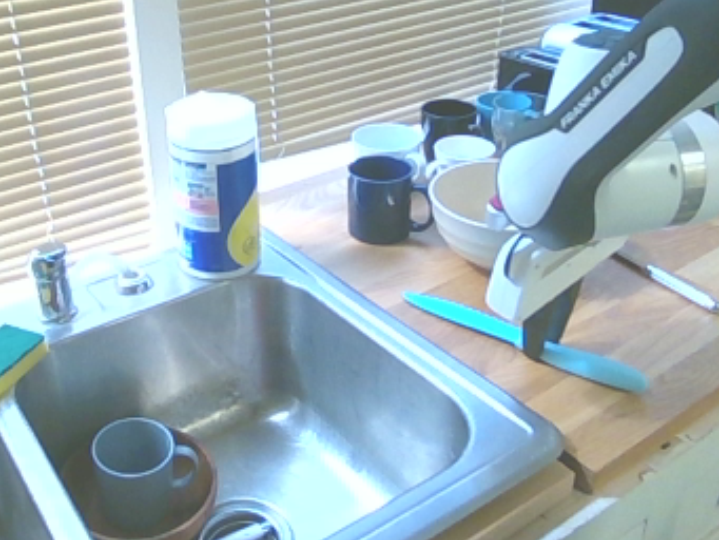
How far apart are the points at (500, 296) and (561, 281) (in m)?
0.076
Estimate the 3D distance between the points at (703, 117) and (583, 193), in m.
0.139
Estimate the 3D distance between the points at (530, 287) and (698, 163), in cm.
18.9
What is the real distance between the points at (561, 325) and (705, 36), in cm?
44.6
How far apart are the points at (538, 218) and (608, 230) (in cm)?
5.3
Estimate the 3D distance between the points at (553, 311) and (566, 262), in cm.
6.8
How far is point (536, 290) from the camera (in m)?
0.761
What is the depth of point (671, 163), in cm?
61.6
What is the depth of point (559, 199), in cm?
60.0
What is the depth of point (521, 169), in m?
0.628
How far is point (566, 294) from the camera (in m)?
0.836
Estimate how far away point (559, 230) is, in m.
0.612
